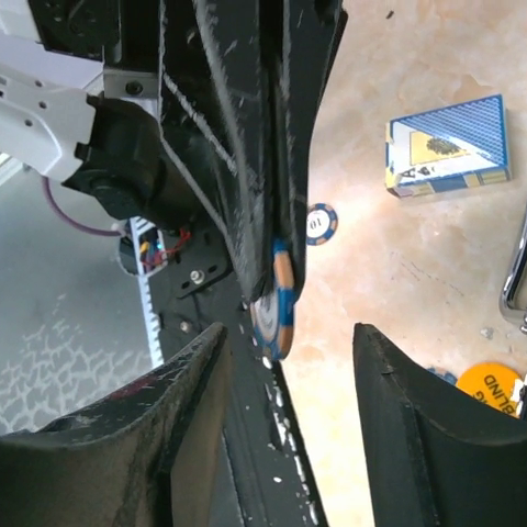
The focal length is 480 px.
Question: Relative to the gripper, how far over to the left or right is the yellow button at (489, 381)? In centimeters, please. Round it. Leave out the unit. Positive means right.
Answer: +13

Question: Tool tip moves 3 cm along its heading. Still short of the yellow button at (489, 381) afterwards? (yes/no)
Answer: Yes.

